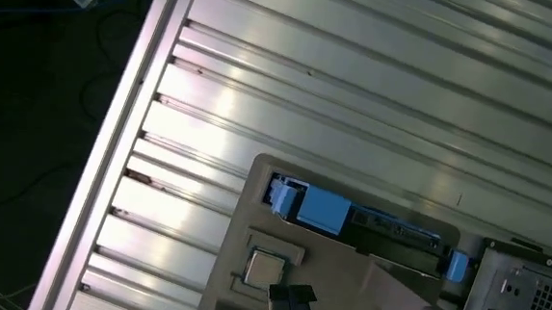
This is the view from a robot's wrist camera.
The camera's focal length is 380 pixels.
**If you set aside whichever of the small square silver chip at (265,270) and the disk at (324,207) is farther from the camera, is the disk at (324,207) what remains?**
yes

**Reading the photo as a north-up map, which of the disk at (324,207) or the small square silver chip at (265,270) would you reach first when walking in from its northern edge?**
the disk

